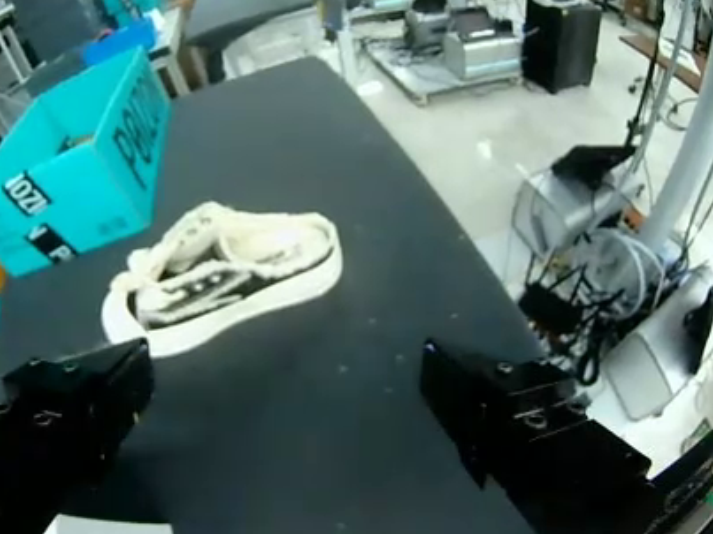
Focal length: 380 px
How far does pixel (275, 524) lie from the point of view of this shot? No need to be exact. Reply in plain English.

250 millimeters or so.

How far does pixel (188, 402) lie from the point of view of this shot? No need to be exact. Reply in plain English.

317 millimeters or so.

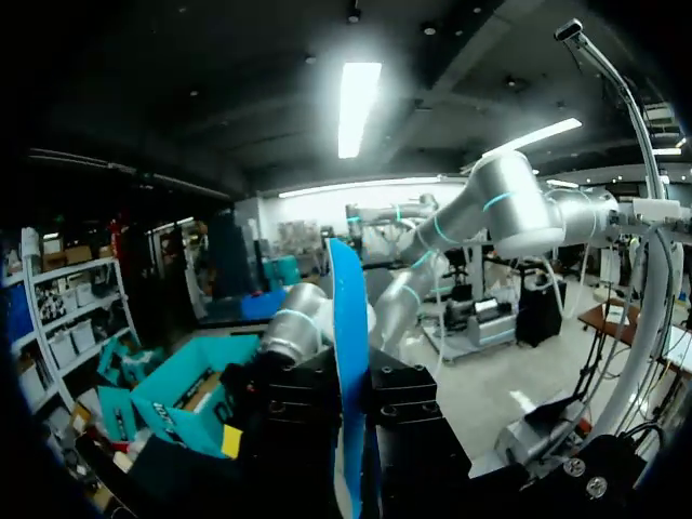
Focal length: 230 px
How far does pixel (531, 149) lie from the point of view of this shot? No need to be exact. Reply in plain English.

3535 millimeters or so.

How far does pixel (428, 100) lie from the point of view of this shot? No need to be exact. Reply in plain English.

2249 millimeters or so.

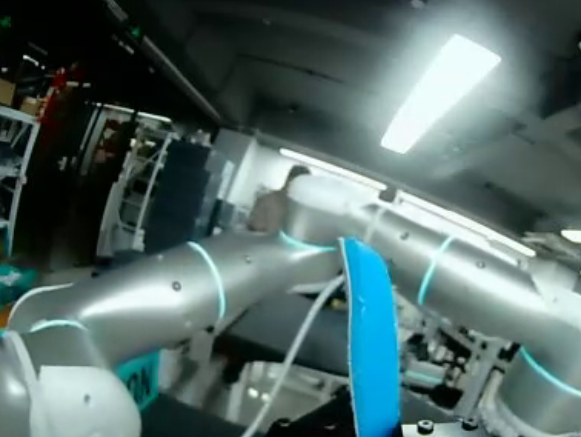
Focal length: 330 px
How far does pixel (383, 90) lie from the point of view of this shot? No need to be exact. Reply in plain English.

3351 millimeters or so.

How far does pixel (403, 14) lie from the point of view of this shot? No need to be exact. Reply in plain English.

2131 millimeters or so.

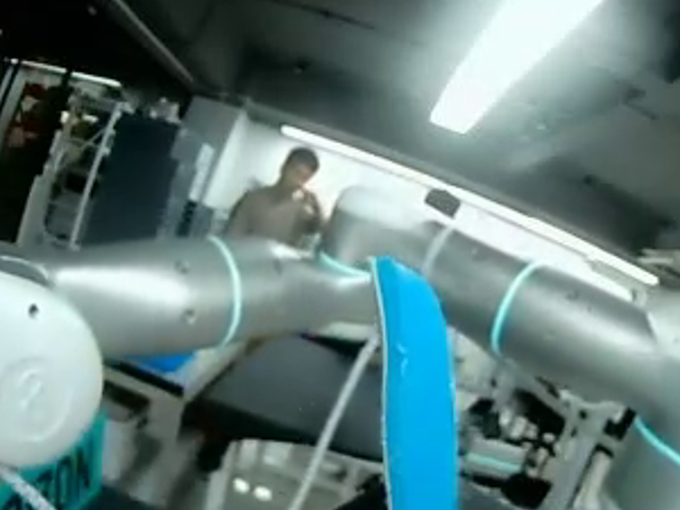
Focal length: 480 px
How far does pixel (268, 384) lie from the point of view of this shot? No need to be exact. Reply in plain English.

1678 millimeters or so.

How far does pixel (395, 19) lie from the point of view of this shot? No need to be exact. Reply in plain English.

3273 millimeters or so.

